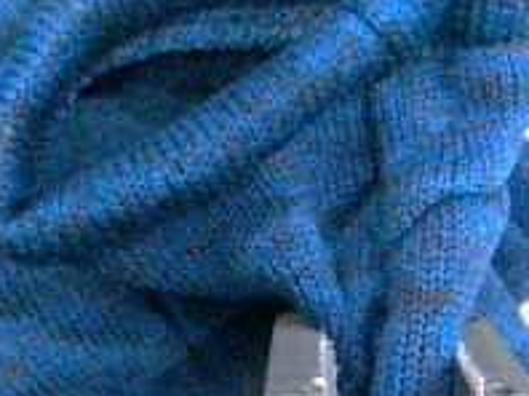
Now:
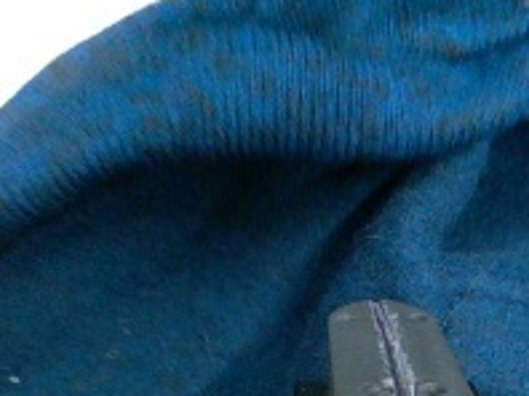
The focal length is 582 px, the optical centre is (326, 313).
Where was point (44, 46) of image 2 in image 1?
out of view
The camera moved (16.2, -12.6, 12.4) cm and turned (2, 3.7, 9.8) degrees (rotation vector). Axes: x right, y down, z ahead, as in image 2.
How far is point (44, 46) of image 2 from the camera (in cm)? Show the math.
Match in image 1: out of view, so can't triangulate
Depth by eye ≈ 14.8 cm
